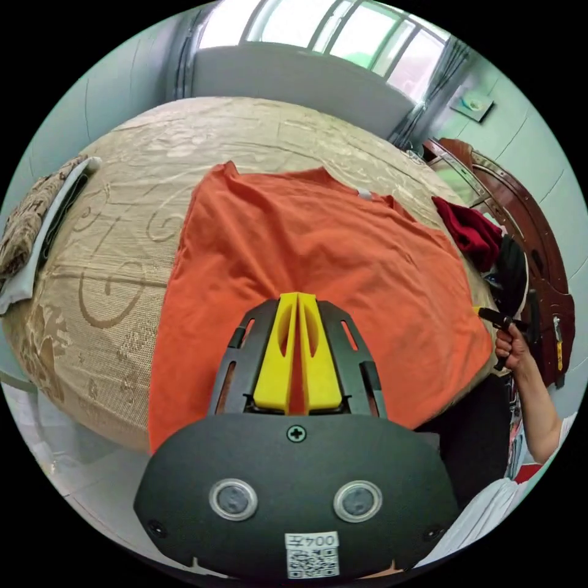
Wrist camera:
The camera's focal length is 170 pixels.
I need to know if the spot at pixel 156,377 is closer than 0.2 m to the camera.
yes
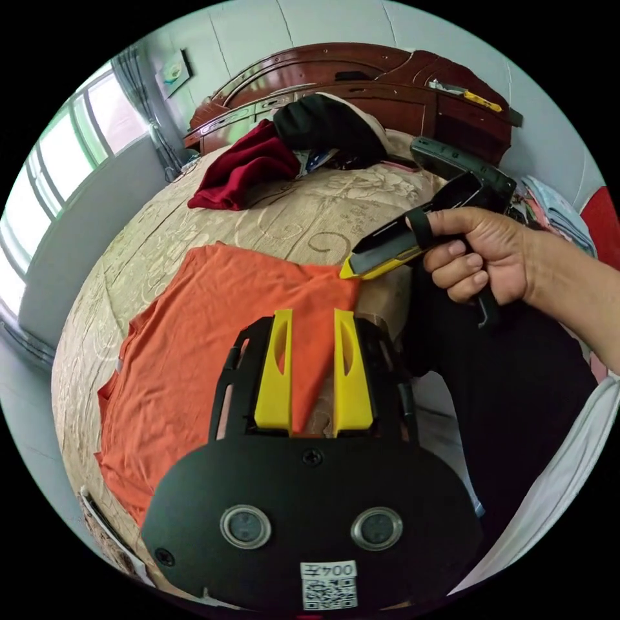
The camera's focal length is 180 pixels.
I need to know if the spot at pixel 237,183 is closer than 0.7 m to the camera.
yes
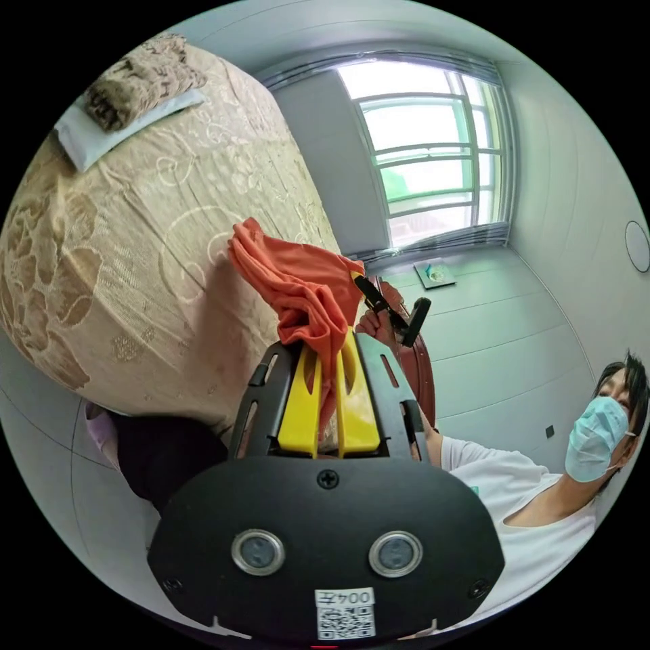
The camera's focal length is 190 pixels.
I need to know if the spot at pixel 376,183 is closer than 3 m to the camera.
yes
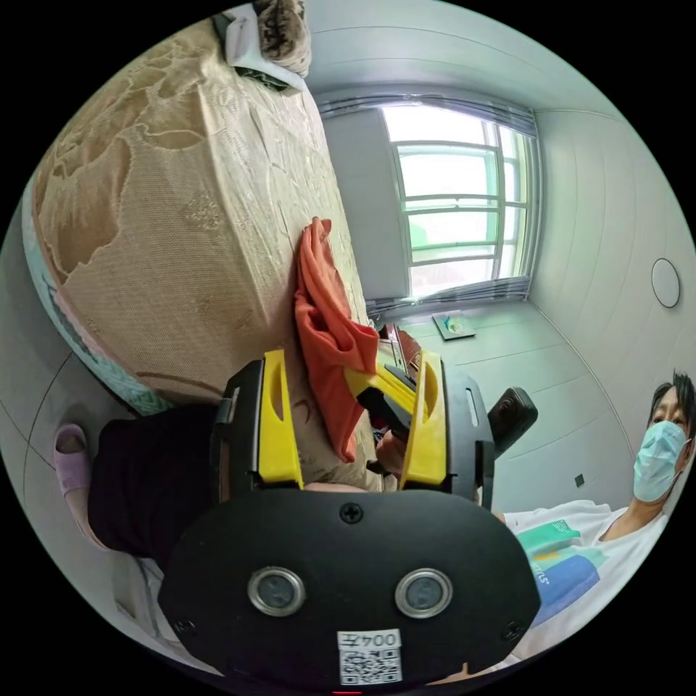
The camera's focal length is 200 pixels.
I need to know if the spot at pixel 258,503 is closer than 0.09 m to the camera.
yes
